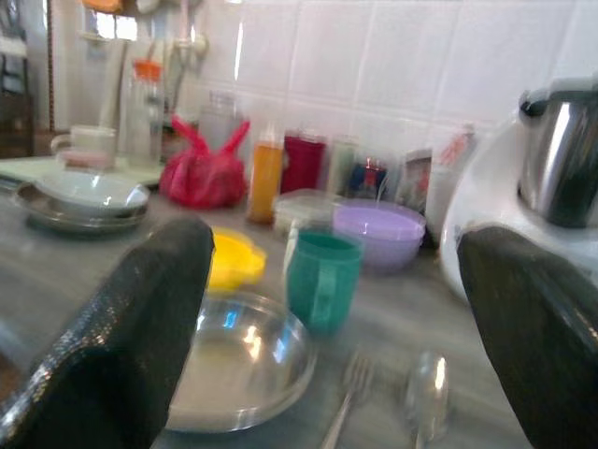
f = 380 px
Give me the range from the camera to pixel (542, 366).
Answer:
0.067 m.
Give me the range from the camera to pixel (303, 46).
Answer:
0.915 m.
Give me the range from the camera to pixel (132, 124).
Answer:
0.883 m.
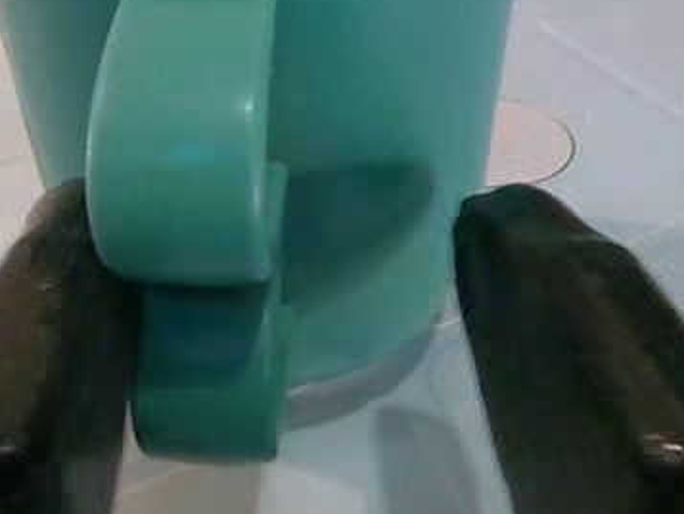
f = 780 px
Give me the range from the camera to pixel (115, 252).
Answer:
0.070 m.
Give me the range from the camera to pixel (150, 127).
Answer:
0.067 m.
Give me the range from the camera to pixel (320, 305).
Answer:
0.112 m.
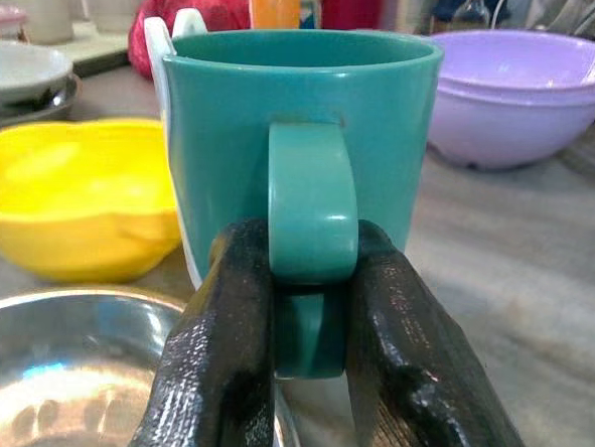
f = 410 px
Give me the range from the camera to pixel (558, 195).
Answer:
0.272 m.
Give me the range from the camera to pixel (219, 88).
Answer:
0.092 m.
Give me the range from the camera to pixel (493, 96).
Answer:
0.241 m.
